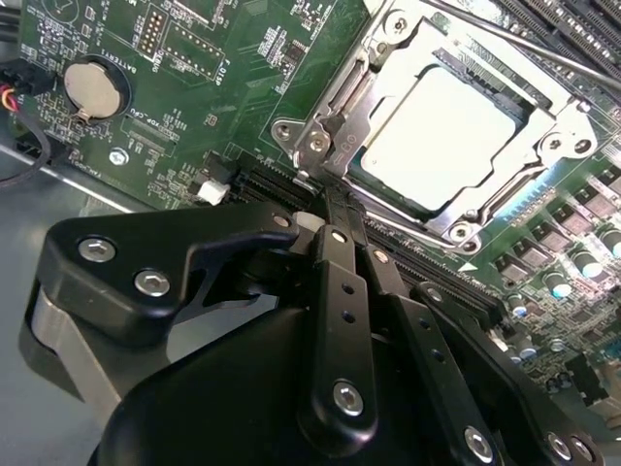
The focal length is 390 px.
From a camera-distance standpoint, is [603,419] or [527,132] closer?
[527,132]

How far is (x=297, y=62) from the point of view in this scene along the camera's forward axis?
131 mm

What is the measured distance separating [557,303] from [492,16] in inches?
5.34

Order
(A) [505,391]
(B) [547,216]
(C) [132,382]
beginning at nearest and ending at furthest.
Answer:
(C) [132,382] < (A) [505,391] < (B) [547,216]

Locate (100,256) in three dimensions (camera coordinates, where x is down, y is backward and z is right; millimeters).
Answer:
(5, -70, -38)

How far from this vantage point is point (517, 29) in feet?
0.388

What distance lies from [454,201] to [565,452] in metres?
0.092

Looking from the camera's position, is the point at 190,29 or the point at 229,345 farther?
the point at 190,29

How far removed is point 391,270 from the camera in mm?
119

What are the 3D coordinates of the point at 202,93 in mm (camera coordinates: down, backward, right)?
(-50, -140, -39)

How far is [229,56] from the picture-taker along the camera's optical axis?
13.2cm

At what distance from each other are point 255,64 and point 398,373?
10.8cm

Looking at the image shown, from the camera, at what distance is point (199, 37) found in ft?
0.423

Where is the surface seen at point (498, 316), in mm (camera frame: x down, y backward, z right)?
(40, -178, 88)

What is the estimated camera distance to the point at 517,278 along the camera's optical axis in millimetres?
167

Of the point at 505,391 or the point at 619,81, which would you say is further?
the point at 619,81

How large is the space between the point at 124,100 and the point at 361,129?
0.285 ft

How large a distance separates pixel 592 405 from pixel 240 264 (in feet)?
0.631

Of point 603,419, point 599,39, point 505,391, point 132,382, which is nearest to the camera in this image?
point 132,382

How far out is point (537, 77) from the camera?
0.125m

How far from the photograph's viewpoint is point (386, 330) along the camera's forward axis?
3.78 inches

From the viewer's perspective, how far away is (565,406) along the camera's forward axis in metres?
0.208

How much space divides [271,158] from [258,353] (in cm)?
9.6
